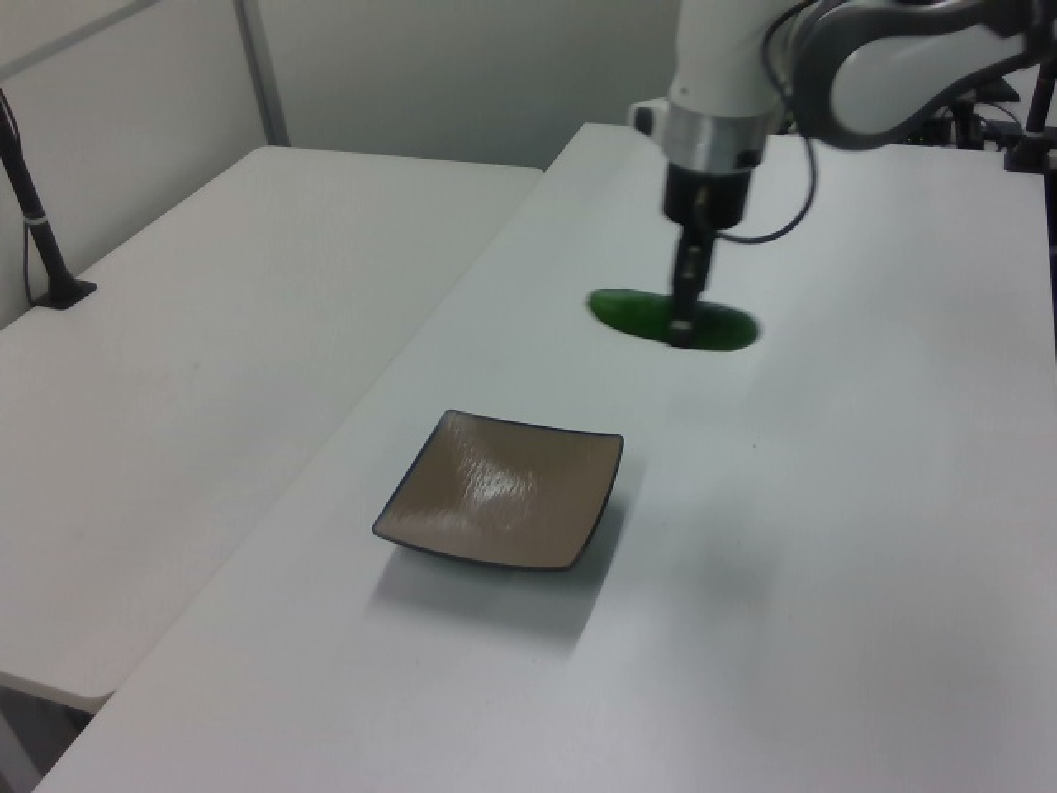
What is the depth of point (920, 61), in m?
0.699
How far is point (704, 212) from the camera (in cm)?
86.4
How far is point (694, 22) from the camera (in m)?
0.783
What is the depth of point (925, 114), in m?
0.728
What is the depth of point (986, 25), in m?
0.694
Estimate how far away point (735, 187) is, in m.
0.855
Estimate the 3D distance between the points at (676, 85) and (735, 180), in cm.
9.5
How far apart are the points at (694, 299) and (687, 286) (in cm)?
1.7
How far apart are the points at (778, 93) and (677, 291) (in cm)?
18.3
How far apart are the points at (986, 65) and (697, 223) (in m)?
0.253
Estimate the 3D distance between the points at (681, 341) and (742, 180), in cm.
16.3
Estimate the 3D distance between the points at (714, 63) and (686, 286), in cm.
18.8
